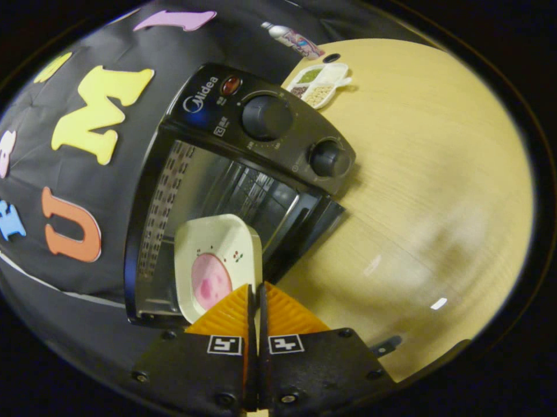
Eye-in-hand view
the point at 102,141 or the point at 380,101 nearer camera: the point at 380,101
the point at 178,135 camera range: 4 in
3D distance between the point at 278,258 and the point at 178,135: 7 in
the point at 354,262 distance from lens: 7 in
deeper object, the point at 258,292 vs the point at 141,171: the point at 258,292
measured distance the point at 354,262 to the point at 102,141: 25 in
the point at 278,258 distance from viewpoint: 8 in
